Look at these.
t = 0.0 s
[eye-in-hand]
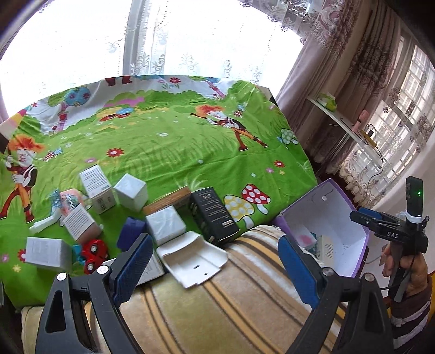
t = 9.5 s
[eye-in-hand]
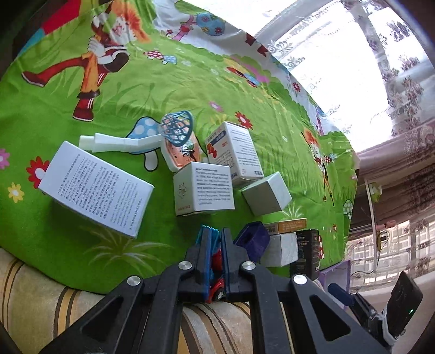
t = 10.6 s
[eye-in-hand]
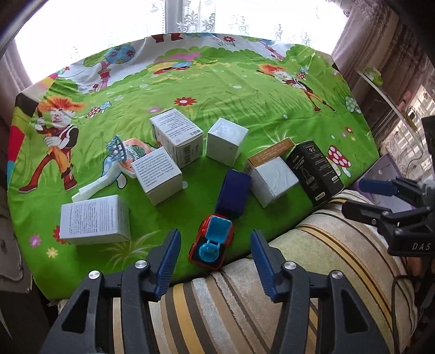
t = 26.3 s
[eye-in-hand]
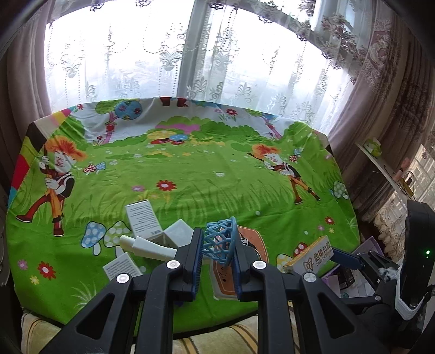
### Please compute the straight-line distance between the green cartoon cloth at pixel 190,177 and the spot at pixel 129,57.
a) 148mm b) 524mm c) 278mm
b)

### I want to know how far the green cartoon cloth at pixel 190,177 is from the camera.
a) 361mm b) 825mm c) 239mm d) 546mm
a)

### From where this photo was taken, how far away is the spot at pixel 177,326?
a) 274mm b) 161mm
b)

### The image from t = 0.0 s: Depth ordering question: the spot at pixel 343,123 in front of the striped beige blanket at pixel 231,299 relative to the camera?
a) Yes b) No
b)

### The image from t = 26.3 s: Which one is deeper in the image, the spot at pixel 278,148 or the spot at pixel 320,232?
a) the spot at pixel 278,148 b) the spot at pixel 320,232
a)

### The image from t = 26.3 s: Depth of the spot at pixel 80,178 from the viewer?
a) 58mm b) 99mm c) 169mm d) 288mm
d)

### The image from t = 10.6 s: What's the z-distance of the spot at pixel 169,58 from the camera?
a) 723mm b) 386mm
b)

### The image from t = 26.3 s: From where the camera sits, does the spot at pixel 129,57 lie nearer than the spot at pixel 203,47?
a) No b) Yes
b)

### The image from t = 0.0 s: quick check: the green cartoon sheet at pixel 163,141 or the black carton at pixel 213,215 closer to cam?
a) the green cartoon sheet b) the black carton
b)

